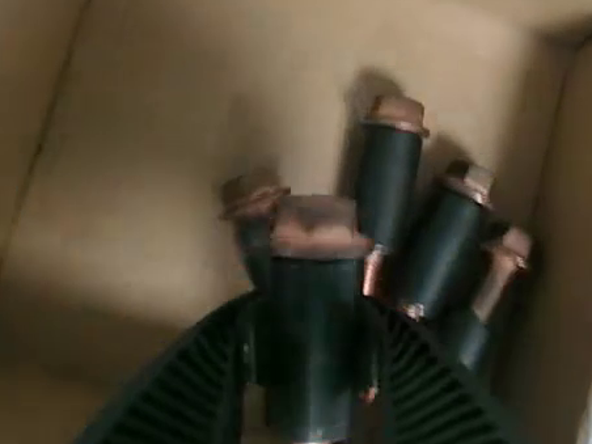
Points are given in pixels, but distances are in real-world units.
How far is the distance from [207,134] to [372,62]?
60 millimetres

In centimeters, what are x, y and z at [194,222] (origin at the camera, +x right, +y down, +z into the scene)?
(-3.2, 0.0, 19.1)

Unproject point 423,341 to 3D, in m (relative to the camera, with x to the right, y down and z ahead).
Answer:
(0.023, 0.021, 0.104)

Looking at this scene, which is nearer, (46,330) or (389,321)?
(389,321)

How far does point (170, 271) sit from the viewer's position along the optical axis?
0.19m

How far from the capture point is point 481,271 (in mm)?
184

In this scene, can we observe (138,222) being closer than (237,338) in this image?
No

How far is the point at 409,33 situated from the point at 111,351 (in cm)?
14.0

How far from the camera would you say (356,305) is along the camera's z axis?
11.3 cm

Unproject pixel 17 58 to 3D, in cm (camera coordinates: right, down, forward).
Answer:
(-7.5, -4.4, 16.6)

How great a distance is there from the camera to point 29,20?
0.546ft

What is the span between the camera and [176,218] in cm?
19.0

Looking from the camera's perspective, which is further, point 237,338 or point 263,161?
point 263,161

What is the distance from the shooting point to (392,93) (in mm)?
195

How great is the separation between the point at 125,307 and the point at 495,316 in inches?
4.55

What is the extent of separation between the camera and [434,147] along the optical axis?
195 mm

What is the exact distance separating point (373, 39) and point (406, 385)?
13.3 cm

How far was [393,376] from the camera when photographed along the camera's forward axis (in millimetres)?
99

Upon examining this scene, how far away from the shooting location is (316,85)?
194mm

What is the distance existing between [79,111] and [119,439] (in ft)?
0.43

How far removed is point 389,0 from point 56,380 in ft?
0.52
